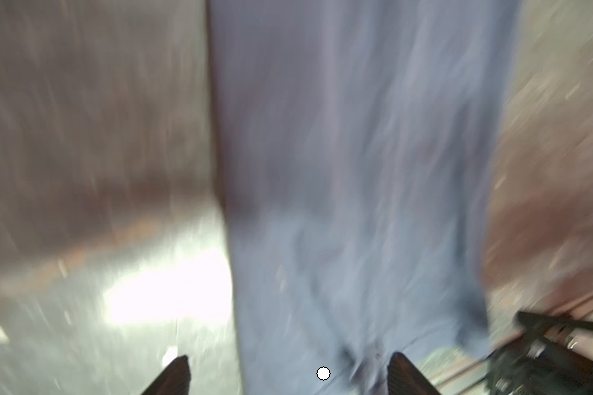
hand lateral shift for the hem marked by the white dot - right 29 millimeters
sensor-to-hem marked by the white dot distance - 216 millimeters
